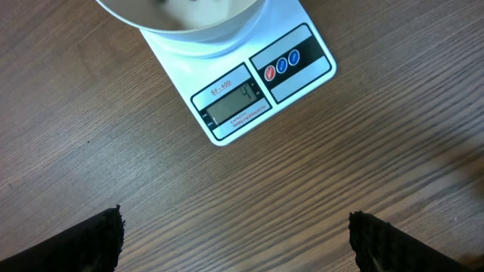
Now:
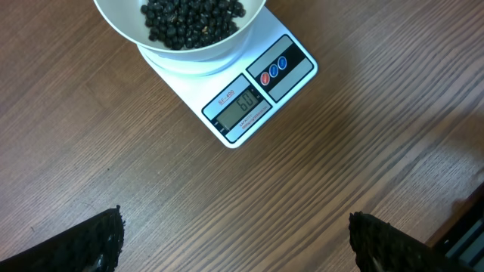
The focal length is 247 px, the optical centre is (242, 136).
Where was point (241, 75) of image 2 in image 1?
[243, 64]
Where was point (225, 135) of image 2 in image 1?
[213, 130]
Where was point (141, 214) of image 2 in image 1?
[115, 193]
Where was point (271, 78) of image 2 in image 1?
[277, 74]
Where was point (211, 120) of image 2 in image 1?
[199, 111]
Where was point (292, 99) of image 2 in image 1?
[298, 101]
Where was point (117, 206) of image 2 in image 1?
[93, 181]
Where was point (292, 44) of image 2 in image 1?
[310, 36]
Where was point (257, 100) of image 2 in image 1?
[256, 97]
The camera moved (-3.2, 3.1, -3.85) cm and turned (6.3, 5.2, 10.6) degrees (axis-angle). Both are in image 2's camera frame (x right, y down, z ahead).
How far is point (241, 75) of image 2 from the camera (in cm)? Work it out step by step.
Same point in image 1: (243, 64)
Lens distortion: small
Without the rotation = (243, 64) rotated by (-6.3, -5.2, -10.6) degrees = (210, 95)
Parallax in x = 210 - 241 = -31 px
Pixels from centre = 210 - 242 = -32 px
Depth = (focal length * move right - pixels from centre * move ahead) / parallax = (247 * (-3.2) - (-32) * (-3.85)) / (-31) = (-790.4 - 123.2) / (-31) = -913.6 / (-31) = 29.5 cm
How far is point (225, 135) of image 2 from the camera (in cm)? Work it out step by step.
Same point in image 1: (213, 130)
Lens distortion: small
Without the rotation = (213, 130) rotated by (-6.3, -5.2, -10.6) degrees = (192, 165)
Parallax in x = 192 - 225 = -33 px
Pixels from centre = 192 - 242 = -50 px
Depth = (focal length * move right - pixels from centre * move ahead) / parallax = (247 * (-3.2) - (-50) * (-3.85)) / (-33) = (-790.4 - 192.5) / (-33) = -982.9 / (-33) = 29.8 cm
